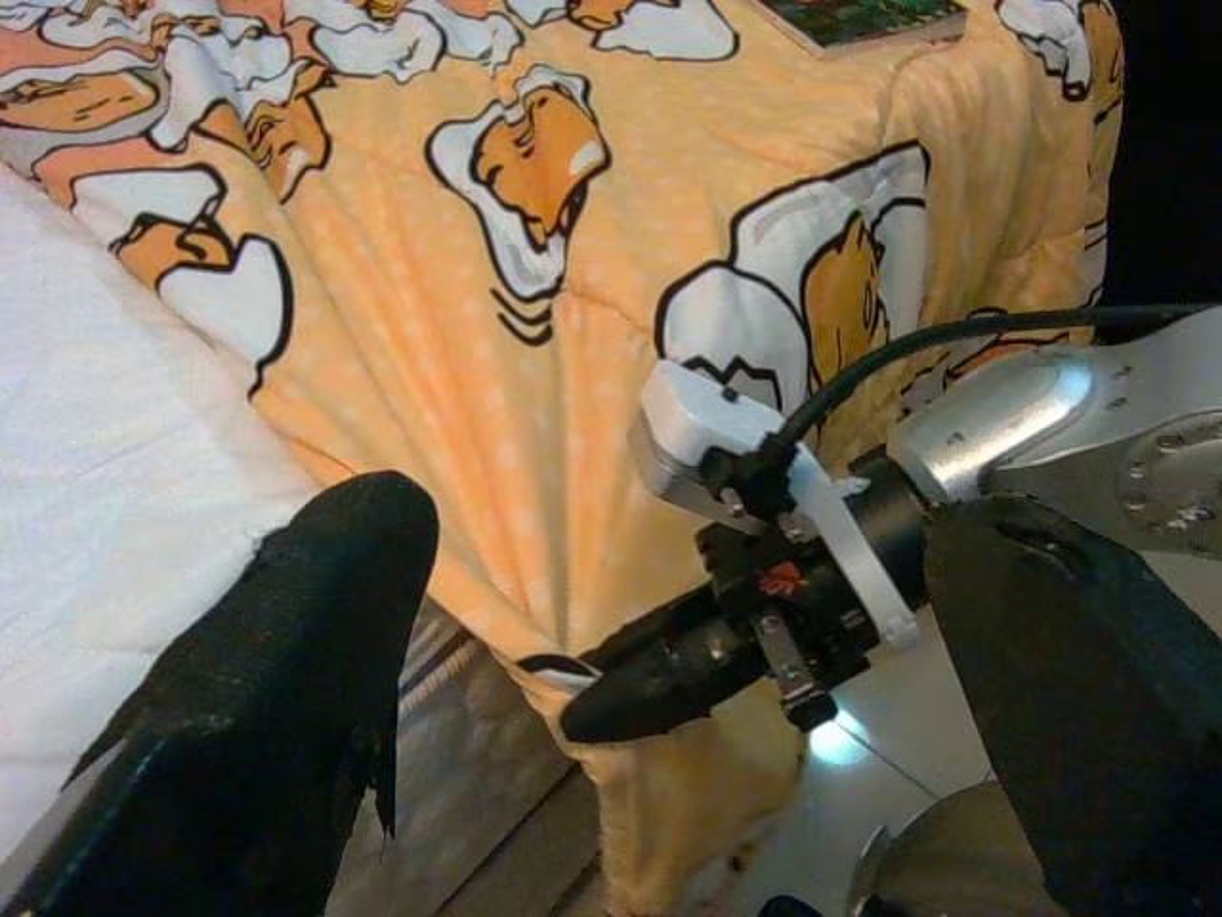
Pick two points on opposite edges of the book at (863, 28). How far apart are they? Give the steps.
True size ≈ 15.1 cm
Edge pixels: (783, 28), (965, 28)
Apparent size = 965 - 783 = 182 px
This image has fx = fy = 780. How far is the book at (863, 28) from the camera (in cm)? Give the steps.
Depth = focal length · true size / apparent size = 780 · 15.1 / 182 = 64.7 cm
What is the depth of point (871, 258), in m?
0.528
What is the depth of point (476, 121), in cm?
51.9
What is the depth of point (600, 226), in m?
0.437
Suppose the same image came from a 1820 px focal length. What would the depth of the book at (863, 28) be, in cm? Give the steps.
Depth = focal length · true size / apparent size = 1820 · 15.1 / 182 = 151.0 cm
